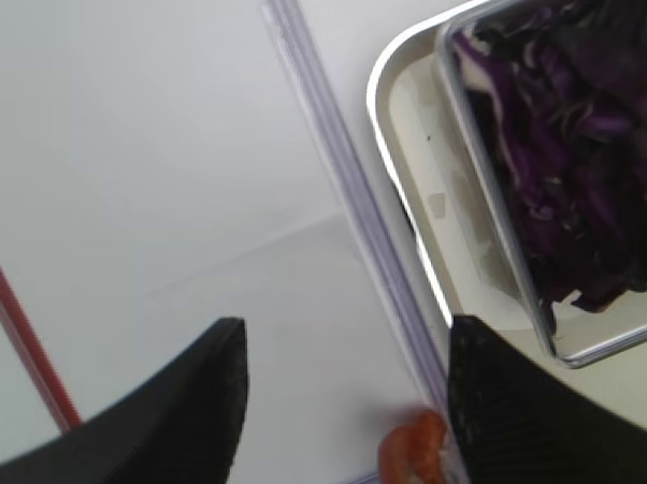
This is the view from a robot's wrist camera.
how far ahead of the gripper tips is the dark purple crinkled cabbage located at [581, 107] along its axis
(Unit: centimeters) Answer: 10.0
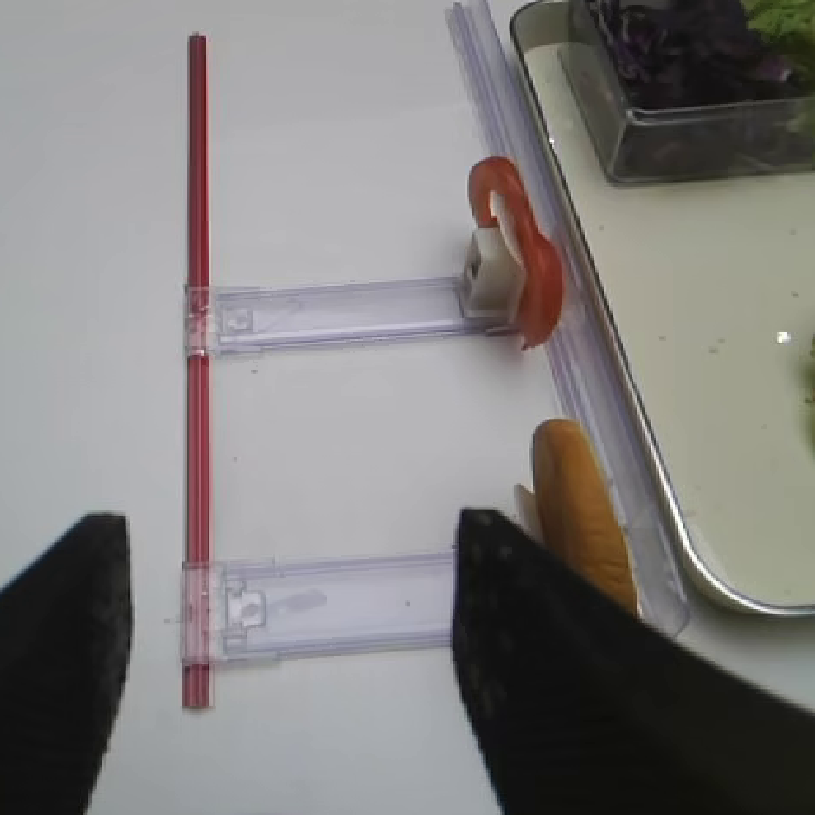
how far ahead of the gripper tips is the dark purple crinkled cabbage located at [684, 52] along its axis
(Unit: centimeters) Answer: 37.9
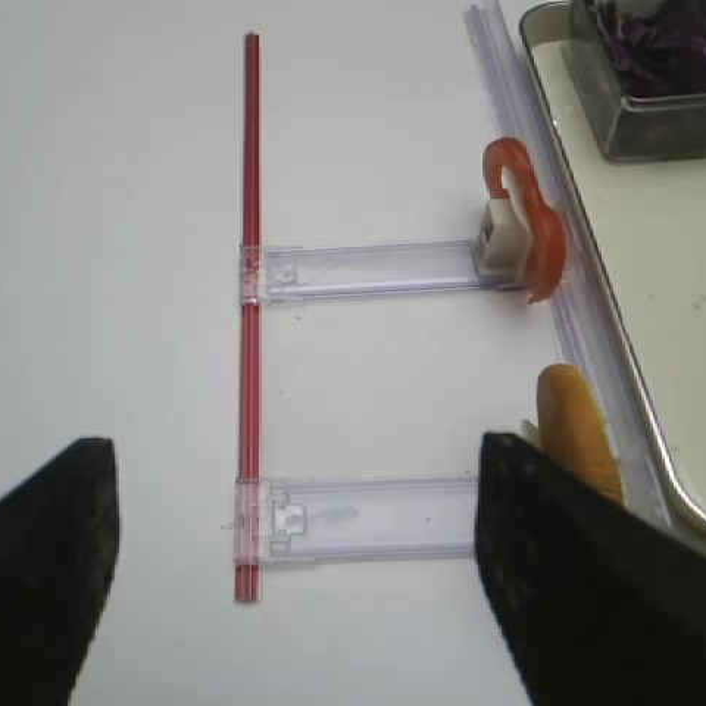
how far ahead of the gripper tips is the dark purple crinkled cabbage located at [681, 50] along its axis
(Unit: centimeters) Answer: 36.7
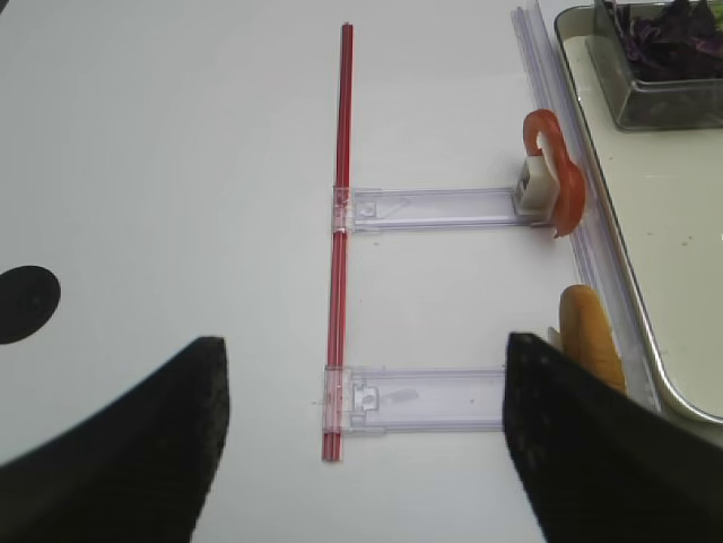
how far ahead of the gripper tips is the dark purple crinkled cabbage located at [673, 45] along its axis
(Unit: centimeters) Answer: 36.4
